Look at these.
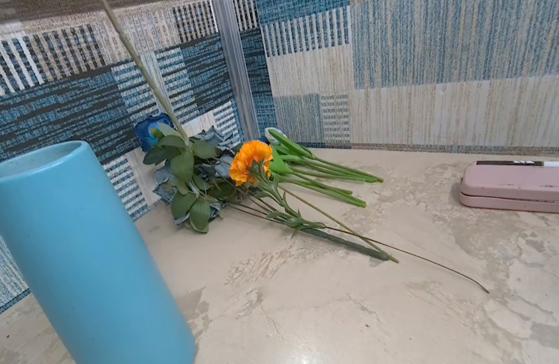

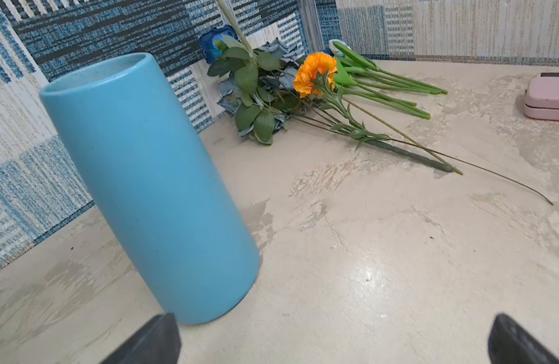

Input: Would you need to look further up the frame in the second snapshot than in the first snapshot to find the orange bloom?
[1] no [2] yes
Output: 2
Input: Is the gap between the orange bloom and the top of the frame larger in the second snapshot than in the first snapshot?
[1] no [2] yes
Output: 1
